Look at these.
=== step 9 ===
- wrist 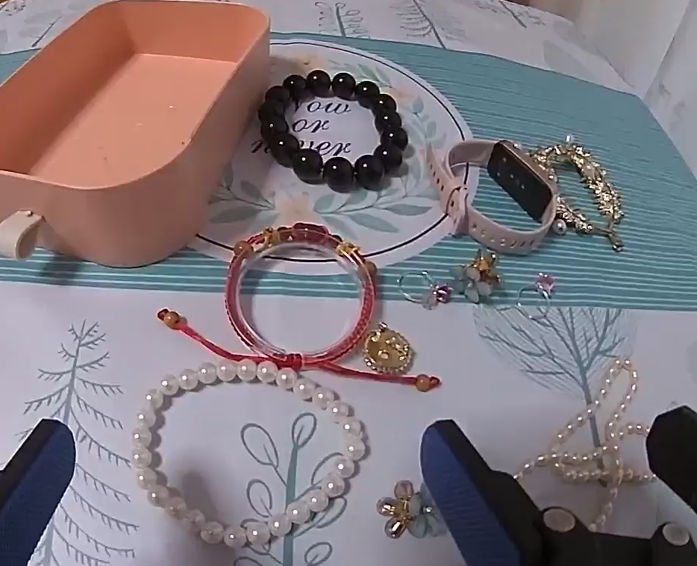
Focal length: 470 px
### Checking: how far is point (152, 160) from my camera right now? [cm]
22.0 cm

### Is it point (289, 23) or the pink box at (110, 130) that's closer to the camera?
the pink box at (110, 130)

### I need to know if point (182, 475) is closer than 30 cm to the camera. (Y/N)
Y

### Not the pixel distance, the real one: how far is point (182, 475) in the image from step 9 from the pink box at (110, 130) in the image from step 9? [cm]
19.3 cm

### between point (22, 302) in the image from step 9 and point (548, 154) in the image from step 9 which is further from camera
point (548, 154) in the image from step 9

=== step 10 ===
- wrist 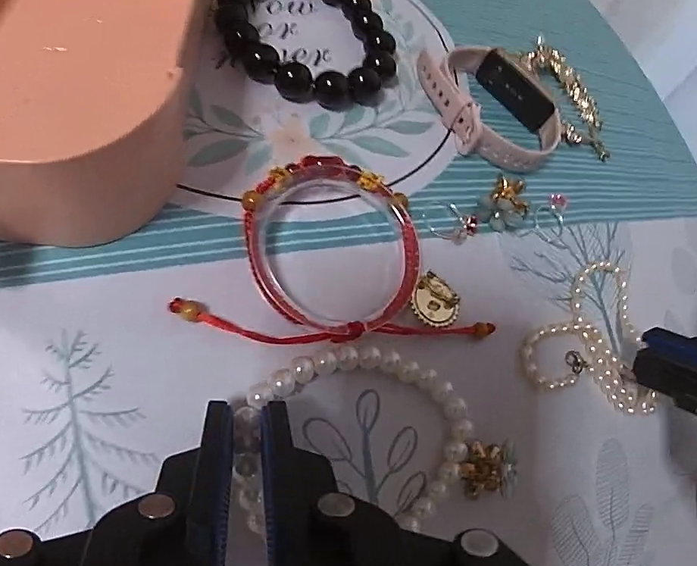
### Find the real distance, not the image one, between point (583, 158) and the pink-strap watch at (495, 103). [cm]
6.1 cm

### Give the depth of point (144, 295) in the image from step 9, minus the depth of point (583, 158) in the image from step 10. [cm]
-5.2 cm

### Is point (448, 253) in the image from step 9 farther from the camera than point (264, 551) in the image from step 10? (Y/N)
Y

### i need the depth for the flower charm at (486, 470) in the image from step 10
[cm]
14.7 cm

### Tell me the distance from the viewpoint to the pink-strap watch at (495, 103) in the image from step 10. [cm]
21.9 cm

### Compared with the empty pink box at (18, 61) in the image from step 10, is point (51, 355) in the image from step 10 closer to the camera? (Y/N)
Y

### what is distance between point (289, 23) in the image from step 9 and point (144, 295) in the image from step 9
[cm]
25.9 cm

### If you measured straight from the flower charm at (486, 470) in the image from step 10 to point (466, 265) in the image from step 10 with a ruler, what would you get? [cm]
7.5 cm

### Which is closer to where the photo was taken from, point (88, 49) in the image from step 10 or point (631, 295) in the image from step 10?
point (88, 49) in the image from step 10

